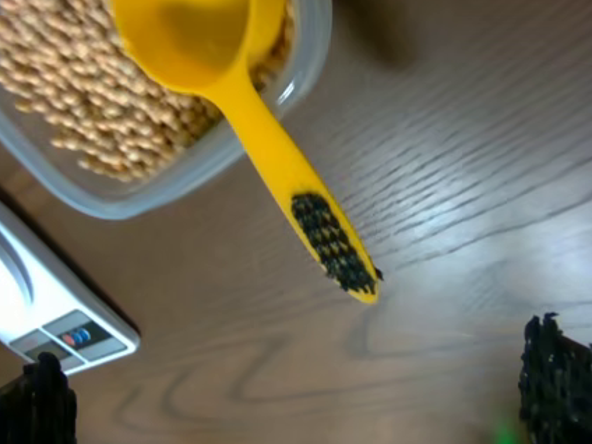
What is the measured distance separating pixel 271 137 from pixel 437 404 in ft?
0.836

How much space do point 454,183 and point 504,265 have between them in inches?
2.23

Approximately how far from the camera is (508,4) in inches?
7.08

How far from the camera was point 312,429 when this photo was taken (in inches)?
15.34

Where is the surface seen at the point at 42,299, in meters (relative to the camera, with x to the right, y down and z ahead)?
(-0.208, 0.063, 0.362)

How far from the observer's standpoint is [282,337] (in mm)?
334

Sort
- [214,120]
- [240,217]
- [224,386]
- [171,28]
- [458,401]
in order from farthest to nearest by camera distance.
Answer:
1. [224,386]
2. [458,401]
3. [240,217]
4. [214,120]
5. [171,28]

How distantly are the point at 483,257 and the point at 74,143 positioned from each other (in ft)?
0.713

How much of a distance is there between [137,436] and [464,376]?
0.382 m

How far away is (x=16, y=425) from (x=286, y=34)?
13.3cm

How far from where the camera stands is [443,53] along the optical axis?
0.646 ft

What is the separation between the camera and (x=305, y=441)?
0.404 m

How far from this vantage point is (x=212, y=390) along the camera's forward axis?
1.322 ft

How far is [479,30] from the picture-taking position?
0.188 meters

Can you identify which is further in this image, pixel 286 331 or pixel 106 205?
pixel 286 331

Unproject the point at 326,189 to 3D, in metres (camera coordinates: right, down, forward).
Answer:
(0.010, -0.012, 0.160)

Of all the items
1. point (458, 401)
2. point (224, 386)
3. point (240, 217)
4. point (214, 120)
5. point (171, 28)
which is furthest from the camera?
point (224, 386)

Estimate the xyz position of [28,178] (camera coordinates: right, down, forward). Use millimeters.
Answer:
(-195, -32, 321)

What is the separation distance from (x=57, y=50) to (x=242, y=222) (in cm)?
13.8

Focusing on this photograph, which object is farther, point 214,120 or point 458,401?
point 458,401

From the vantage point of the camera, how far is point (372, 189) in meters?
0.244

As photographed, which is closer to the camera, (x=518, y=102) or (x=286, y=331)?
(x=518, y=102)

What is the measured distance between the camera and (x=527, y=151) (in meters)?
0.209
